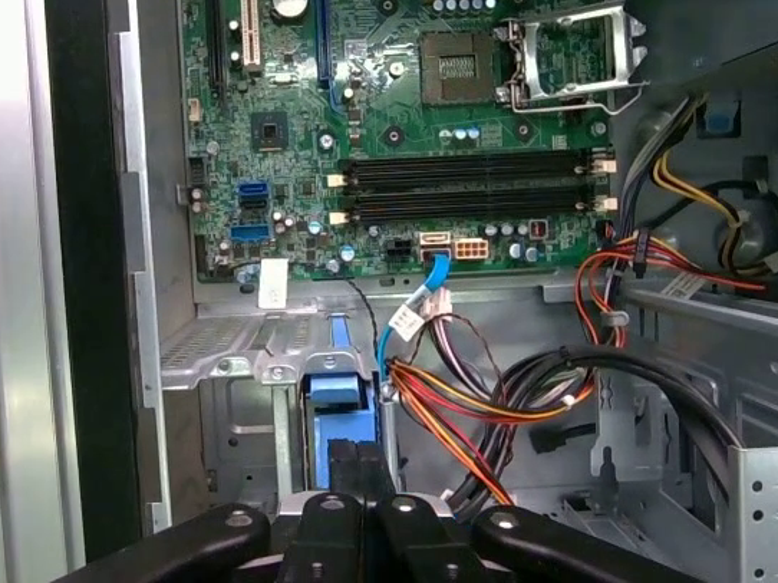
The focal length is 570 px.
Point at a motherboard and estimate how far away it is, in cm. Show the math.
Location: (293, 82)
Edges: (185, 89), (606, 75)
Apparent size = √((606 − 185)² + (89 − 75)²) = 421 px
Physical size ≈ 24.2 cm
Depth = focal length × physical size ÷ apparent size = 570 × 24.2 ÷ 421 = 32.8 cm
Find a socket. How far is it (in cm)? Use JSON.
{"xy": [465, 58], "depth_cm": 32.7}
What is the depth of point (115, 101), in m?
0.177
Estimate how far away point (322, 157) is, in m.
0.330
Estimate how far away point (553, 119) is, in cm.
32.9
